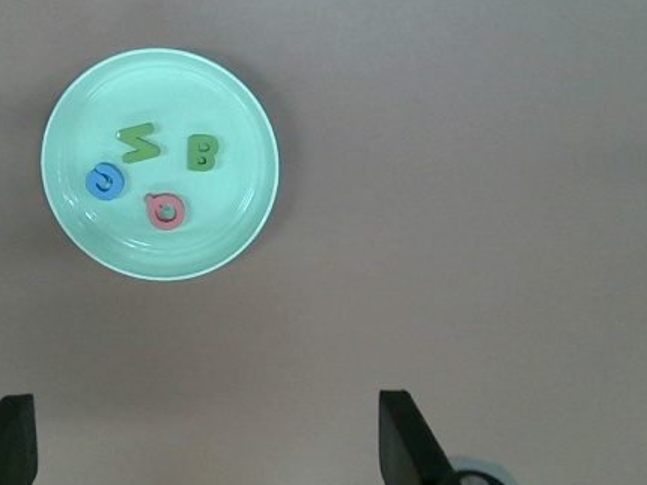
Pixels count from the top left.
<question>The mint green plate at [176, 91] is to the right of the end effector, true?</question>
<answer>No.</answer>
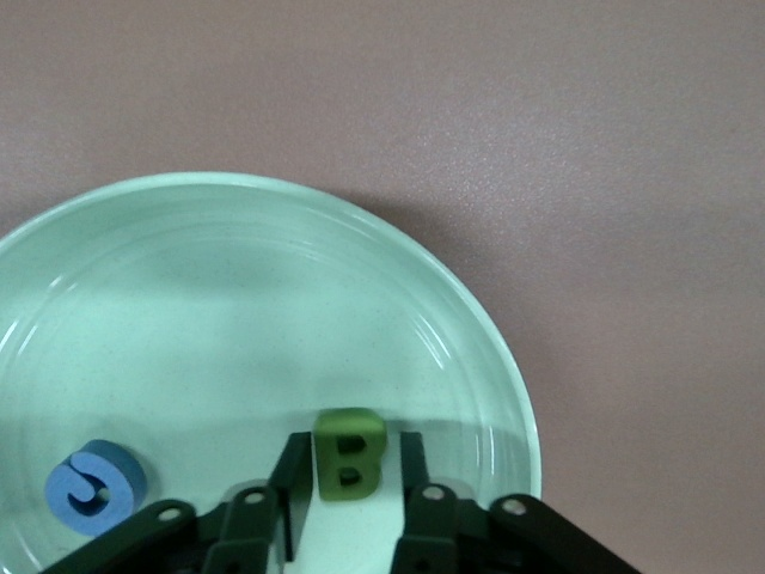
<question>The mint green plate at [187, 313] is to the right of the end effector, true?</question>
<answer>No.</answer>
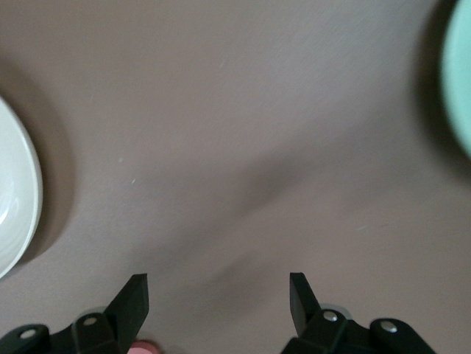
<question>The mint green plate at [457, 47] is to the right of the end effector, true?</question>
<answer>Yes.</answer>
